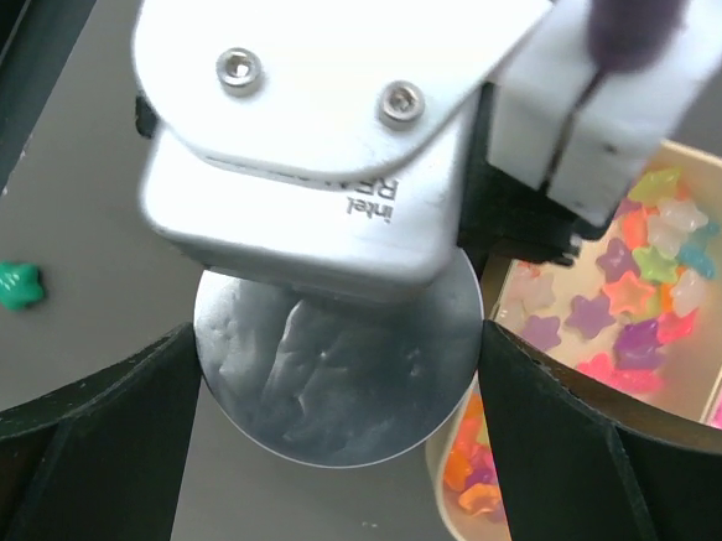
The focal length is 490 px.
Q1. Distance from camera to the spot at column 613, row 375: does it exceed 20 inches? Yes or no?
A1. no

Q2. the depth at the spot at column 222, row 315, in inches? Reply in plain English.
A2. Approximately 5.4 inches.

Q3. How much distance separates the camera from the spot at column 87, row 462, in inches? Reply in plain English.
A3. I'd estimate 3.1 inches.

Q4. Find the depth of the spot at column 613, row 411. Give it in inches. Reply in plain English.
A4. Close to 3.4 inches.

Q5. Could you estimate how far the spot at column 559, row 255 is from the camera, in inches? Reply in plain English.
A5. Approximately 2.6 inches.

Q6. What's the distance from my viewpoint to the spot at column 476, row 320, in inches? Reply in plain English.
A6. Roughly 5.5 inches.

Q7. Depth estimate for the spot at column 678, row 530, please. Give it in inches. Reply in plain English.
A7. Maybe 2.4 inches.

Q8. Quick check: how far is the spot at column 476, row 320 from the spot at column 678, row 530, in inches? Reply in plain English.
A8. Best guess: 3.2 inches.

